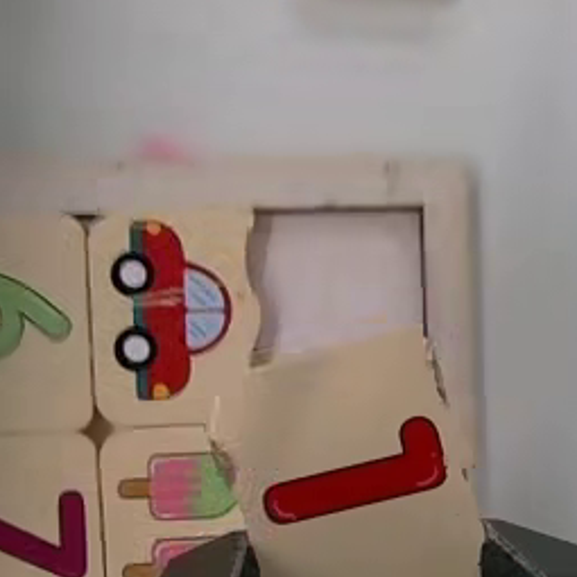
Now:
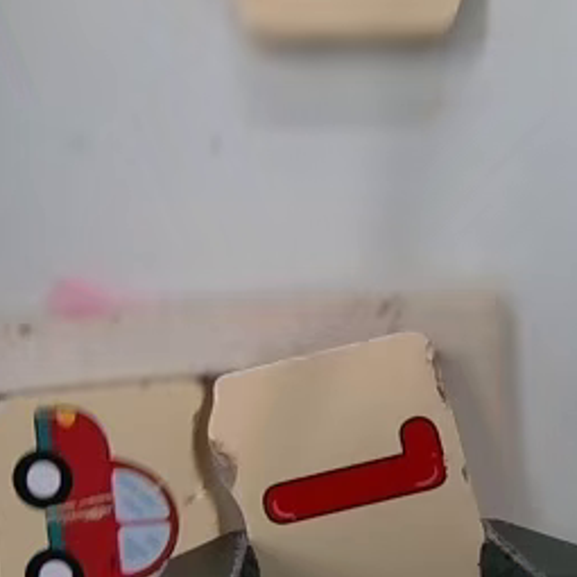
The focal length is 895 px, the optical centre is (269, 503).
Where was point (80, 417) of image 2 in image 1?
[164, 229]
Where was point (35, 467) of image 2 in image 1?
[127, 265]
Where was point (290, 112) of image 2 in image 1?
[324, 26]
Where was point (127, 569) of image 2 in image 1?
[191, 344]
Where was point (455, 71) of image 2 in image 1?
[441, 7]
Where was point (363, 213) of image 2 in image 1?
[372, 102]
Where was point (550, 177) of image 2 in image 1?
[505, 87]
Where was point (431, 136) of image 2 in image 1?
[422, 51]
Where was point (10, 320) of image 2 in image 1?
[114, 158]
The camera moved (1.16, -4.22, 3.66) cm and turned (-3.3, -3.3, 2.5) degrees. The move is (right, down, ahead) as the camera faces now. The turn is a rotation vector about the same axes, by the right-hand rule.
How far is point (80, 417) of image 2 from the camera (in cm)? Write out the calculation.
Match in image 1: (164, 229)
Lens distortion: small
With the camera's turn undone = (164, 229) rotated by (3.3, 3.3, -2.5) degrees = (201, 177)
Shift in y = 177 - 417 = -240 px
Pixels from centre = 177 - 503 = -326 px
Depth = (focal length · move down - pixels from centre · move ahead) / shift = (895 · (-4.22) - (-326) · 3.66) / (-240) = (-3776.9 - (-1193.16)) / (-240) = -2583.74 / (-240) = 10.8 cm
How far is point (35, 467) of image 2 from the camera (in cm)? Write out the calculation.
Match in image 1: (127, 265)
Lens distortion: small
With the camera's turn undone = (127, 265) rotated by (3.3, 3.3, -2.5) degrees = (166, 216)
Shift in y = 216 - 467 = -251 px
Pixels from centre = 216 - 503 = -287 px
Depth = (focal length · move down - pixels from centre · move ahead) / shift = (895 · (-4.22) - (-287) · 3.66) / (-251) = (-3776.9 - (-1050.42)) / (-251) = -2726.48 / (-251) = 10.9 cm
